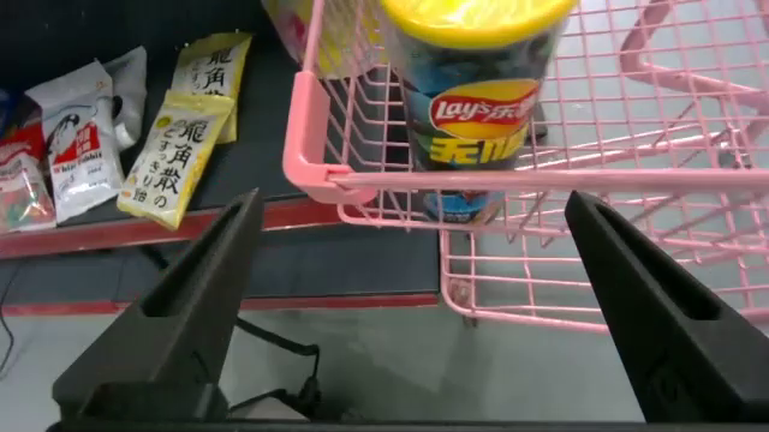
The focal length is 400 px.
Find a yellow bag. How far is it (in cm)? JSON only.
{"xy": [166, 172], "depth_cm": 53.3}
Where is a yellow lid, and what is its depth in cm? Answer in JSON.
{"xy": [471, 24], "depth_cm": 11.4}
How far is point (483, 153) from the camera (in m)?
0.186
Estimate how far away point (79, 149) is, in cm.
58.4
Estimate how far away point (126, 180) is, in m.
0.555
